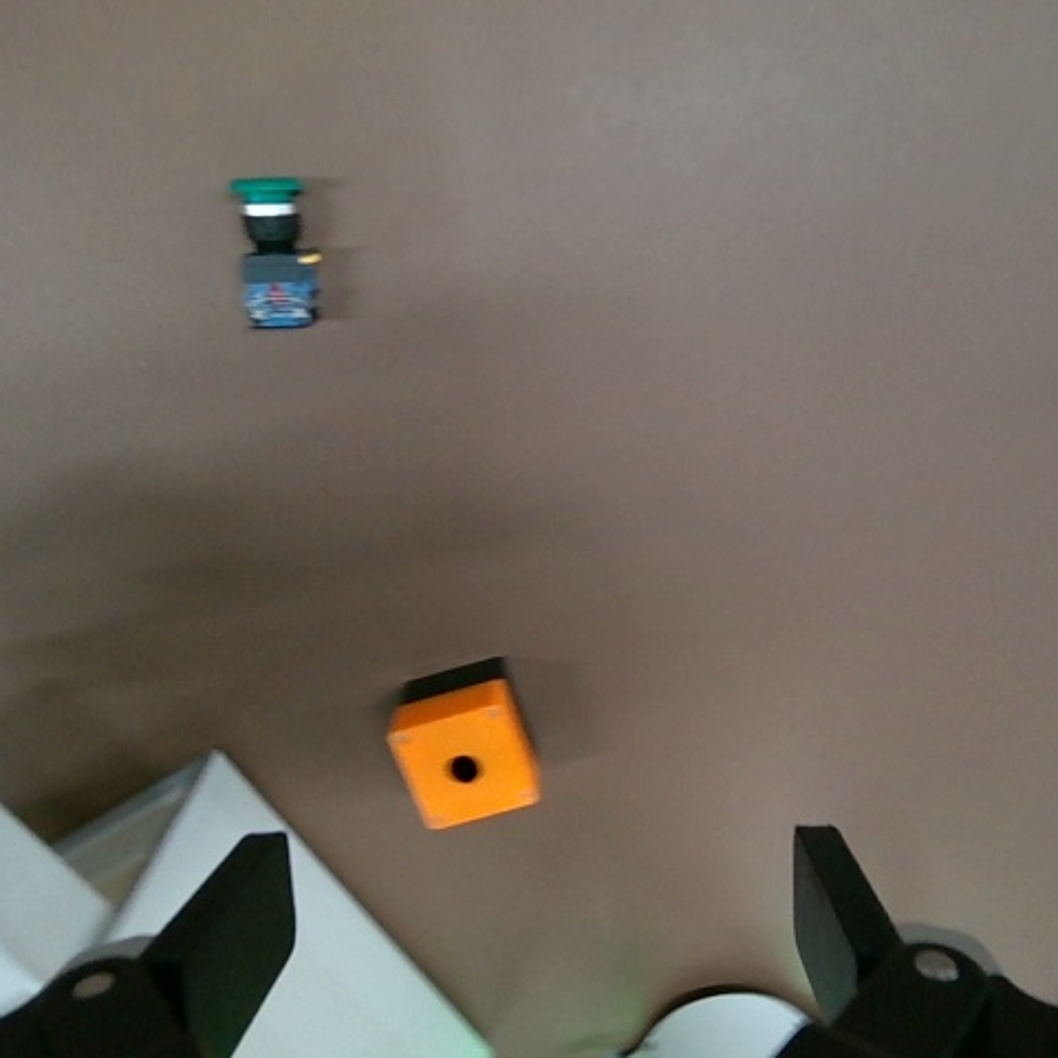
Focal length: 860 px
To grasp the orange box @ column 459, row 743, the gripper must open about 80 mm.
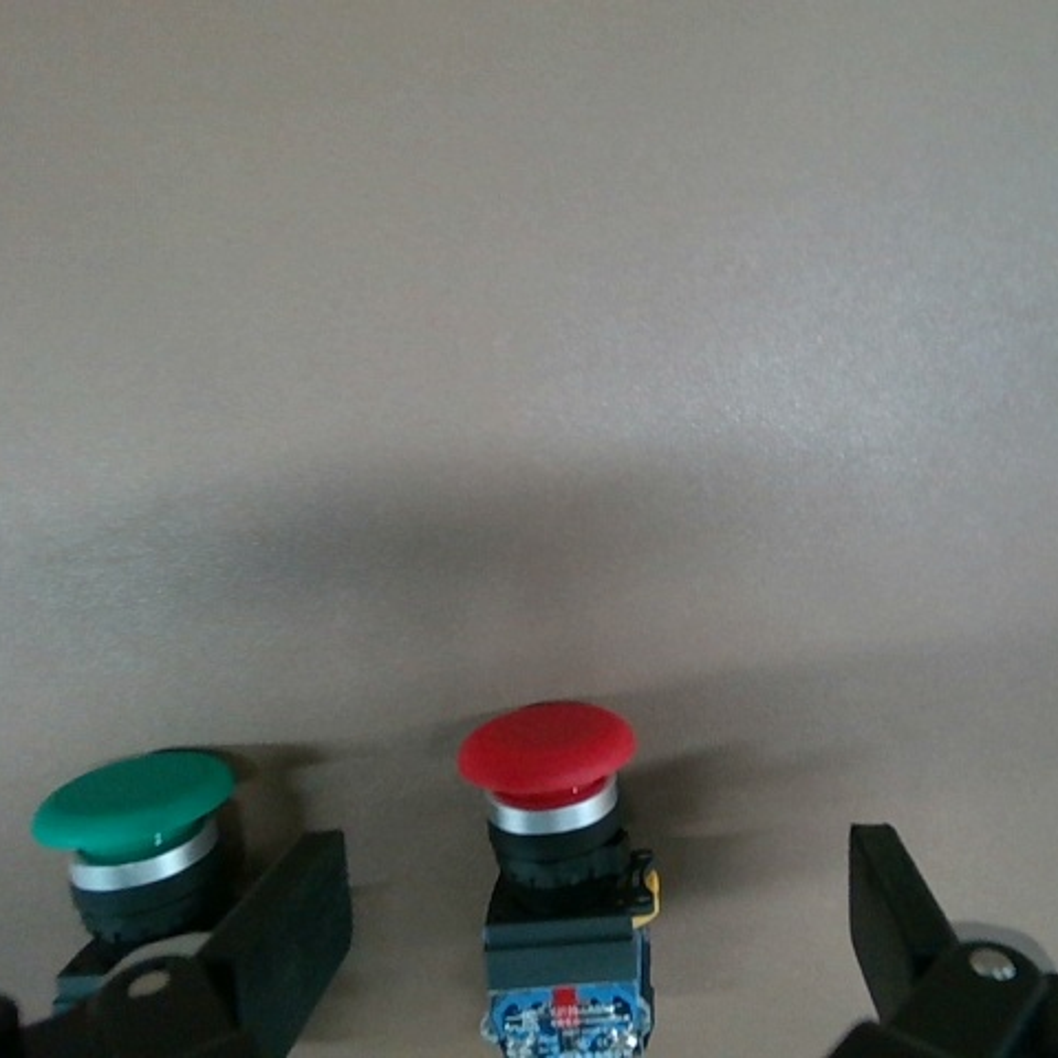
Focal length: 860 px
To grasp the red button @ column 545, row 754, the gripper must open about 37 mm.
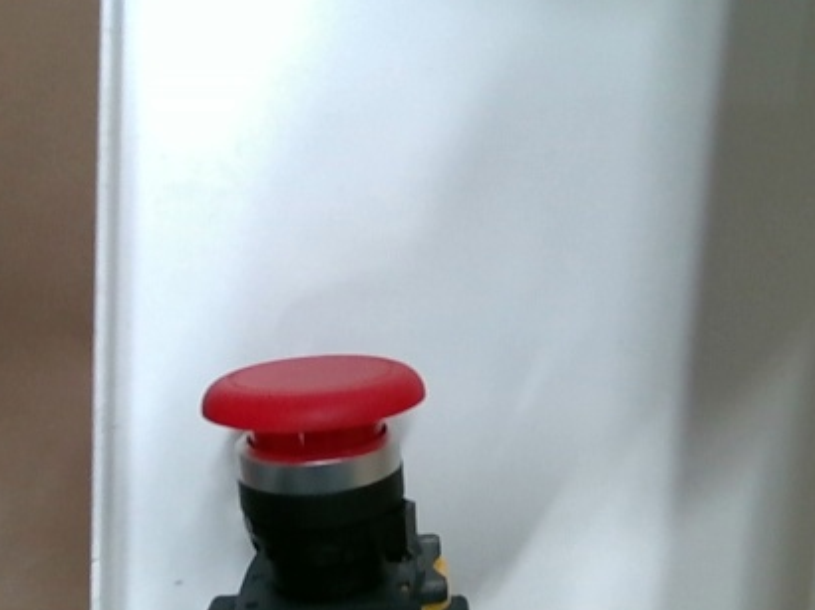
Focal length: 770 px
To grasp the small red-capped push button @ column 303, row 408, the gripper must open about 35 mm.
